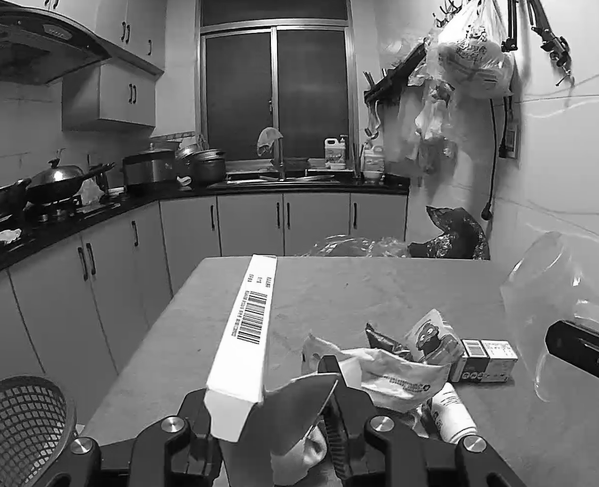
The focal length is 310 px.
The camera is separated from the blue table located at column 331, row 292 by 487 mm.
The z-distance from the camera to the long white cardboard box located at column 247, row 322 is 105 mm.
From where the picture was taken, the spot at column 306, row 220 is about 1674 mm away.
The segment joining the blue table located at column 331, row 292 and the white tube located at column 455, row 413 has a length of 302 mm.
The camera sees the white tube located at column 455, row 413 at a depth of 201 mm.
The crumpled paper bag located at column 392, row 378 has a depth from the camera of 223 mm.
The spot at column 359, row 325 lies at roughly 391 mm from the camera.
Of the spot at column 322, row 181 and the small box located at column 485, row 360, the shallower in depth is the small box located at column 485, row 360.
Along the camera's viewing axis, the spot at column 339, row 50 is 1969 mm out.
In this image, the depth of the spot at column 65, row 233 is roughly 836 mm.
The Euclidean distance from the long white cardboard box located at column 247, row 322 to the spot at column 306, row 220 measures 1578 mm.
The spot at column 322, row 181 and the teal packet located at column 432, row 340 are 1533 mm apart.
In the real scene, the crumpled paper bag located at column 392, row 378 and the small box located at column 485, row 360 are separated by 130 mm, point to point.
